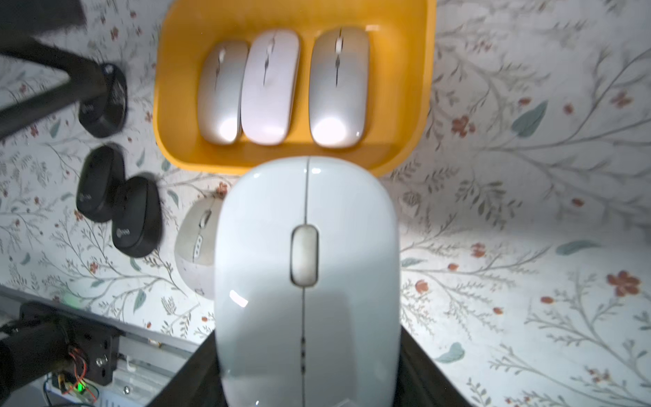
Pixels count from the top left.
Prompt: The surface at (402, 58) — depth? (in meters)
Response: Roughly 0.225 meters.

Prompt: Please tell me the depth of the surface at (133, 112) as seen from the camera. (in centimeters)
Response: Maybe 30.4 centimeters.

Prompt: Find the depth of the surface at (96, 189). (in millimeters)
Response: Close to 278 millimeters.

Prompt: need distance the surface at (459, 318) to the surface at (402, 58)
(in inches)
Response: I'd say 9.1 inches.

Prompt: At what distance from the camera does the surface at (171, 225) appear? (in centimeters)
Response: Looks like 28.8 centimeters.

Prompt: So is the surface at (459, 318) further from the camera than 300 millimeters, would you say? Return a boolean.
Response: False

